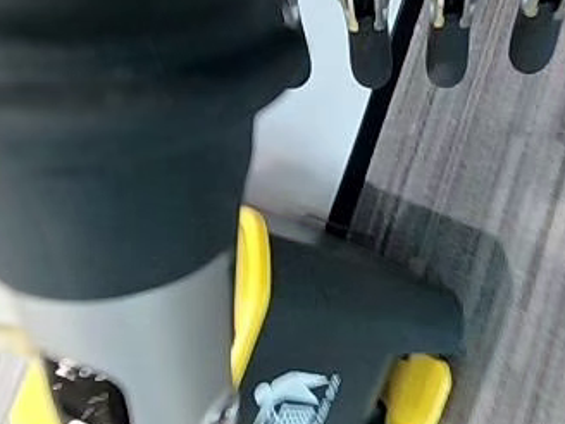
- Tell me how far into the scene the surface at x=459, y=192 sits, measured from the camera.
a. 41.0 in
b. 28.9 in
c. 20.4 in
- b.
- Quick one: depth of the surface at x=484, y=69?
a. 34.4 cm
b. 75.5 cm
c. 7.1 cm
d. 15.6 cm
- b.
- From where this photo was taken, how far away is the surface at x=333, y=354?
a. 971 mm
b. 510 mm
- b.
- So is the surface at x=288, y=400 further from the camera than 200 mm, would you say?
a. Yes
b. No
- a.
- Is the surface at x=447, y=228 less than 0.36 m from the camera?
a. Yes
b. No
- b.
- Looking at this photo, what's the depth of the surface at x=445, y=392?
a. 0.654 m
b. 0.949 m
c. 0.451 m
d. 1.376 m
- a.
